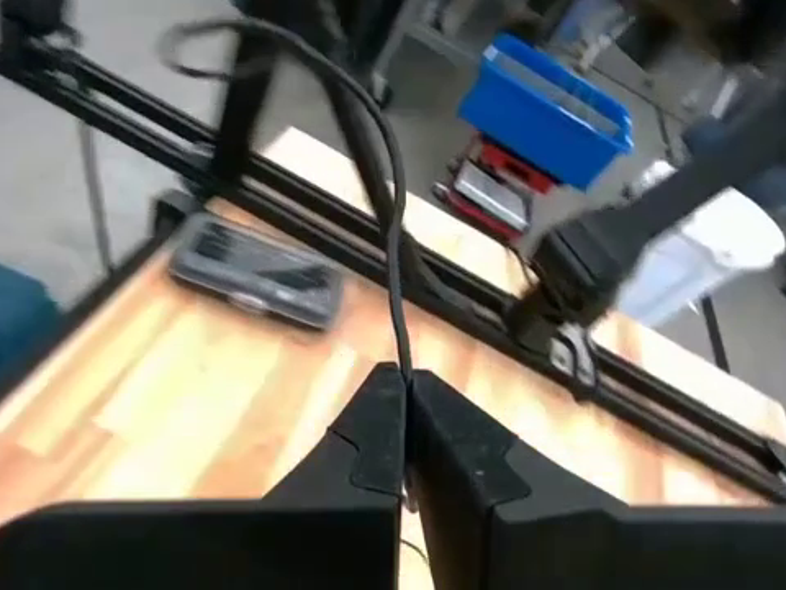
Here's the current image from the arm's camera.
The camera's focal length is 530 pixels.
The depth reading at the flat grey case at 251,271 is 18.8 inches.
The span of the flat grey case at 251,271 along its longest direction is 5.9 inches.
